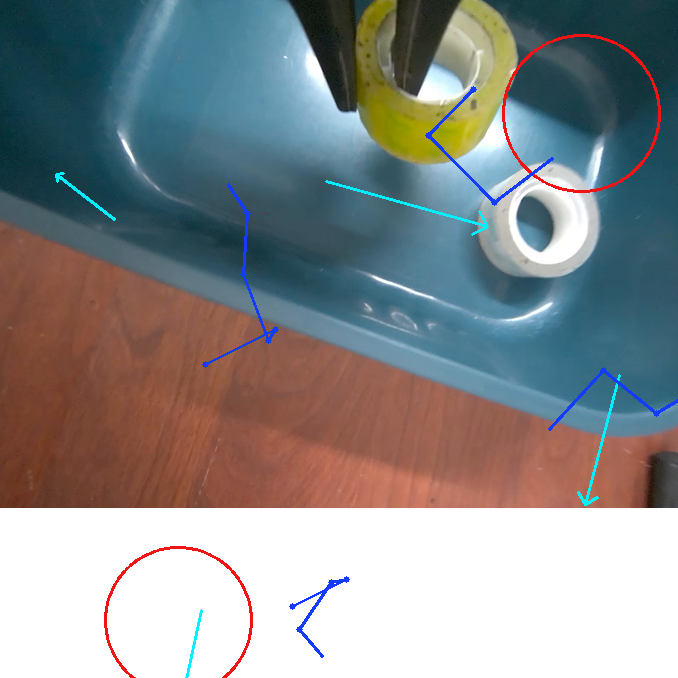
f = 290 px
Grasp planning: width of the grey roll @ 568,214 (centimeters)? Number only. 5.2
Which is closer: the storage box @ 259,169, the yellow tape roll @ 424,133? yellow tape roll
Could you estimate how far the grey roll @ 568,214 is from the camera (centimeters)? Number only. 13.0
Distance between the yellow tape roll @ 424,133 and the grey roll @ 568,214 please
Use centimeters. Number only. 8.9
